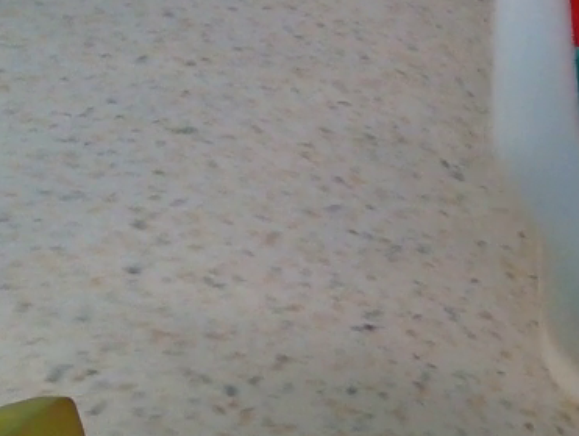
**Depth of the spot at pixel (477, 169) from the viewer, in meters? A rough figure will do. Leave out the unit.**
0.22

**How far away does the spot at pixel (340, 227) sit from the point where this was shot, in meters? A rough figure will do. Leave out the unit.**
0.20

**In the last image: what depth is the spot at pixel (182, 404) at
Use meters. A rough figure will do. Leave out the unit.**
0.17

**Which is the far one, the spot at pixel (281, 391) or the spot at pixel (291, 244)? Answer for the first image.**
spot at pixel (291, 244)

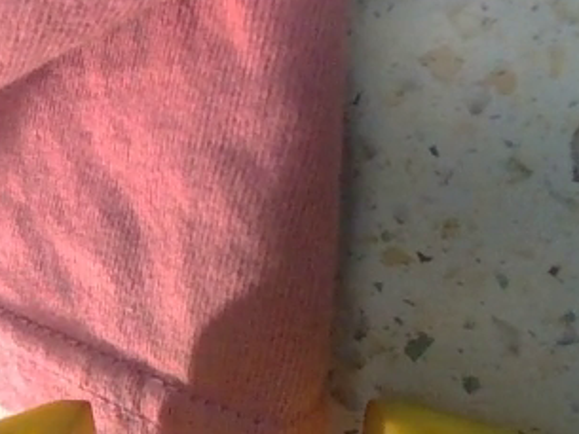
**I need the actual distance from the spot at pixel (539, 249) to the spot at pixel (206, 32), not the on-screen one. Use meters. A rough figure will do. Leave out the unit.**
0.04

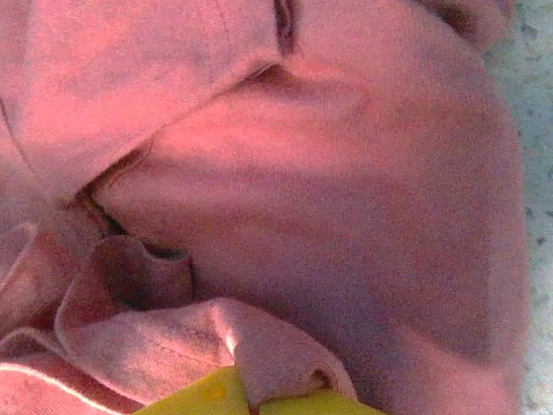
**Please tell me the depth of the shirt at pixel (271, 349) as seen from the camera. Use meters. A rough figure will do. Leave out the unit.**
0.09

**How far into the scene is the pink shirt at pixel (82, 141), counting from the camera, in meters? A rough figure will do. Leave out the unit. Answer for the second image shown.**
0.09

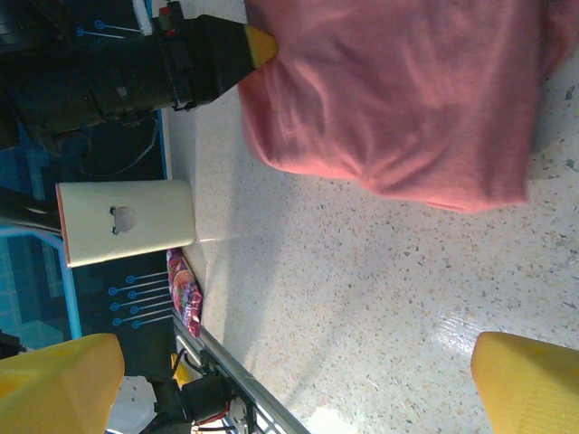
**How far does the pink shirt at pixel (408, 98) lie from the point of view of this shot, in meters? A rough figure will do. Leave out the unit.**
0.21

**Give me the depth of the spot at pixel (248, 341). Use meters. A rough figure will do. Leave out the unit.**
0.50

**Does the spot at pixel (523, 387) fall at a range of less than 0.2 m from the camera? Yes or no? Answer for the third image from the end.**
yes

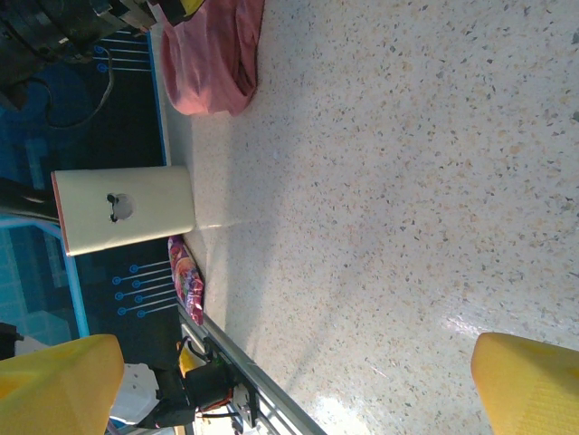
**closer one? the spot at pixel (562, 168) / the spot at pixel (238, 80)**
spot at pixel (562, 168)

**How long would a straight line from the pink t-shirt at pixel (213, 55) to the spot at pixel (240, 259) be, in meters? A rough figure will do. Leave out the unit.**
0.25

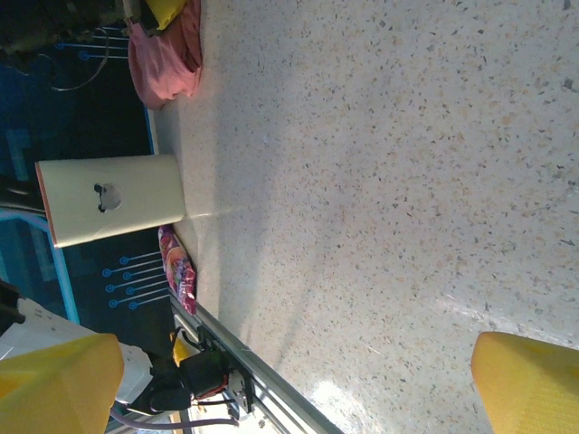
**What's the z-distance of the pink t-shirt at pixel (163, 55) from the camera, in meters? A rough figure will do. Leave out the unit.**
0.44

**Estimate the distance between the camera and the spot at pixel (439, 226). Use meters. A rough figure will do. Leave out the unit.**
0.21

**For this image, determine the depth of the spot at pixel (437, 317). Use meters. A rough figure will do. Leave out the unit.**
0.22

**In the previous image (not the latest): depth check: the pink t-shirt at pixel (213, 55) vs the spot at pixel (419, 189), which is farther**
pink t-shirt at pixel (213, 55)

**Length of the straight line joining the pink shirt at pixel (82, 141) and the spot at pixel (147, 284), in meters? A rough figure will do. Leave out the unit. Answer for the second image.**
0.02

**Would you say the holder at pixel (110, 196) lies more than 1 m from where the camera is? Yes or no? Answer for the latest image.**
no

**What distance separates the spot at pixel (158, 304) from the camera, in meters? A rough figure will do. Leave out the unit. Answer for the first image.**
0.19

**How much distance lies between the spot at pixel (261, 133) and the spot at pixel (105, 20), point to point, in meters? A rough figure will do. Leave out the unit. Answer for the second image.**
0.02

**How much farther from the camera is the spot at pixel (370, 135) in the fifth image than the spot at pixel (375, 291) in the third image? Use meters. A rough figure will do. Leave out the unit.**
0.13

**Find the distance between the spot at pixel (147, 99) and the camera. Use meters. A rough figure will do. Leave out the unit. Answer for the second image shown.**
0.08

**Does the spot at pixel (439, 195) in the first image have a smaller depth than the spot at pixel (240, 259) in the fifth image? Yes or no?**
yes

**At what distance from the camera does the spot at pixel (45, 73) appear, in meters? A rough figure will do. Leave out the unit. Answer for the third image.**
0.13

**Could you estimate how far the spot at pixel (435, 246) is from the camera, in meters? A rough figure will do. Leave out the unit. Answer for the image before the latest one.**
0.21

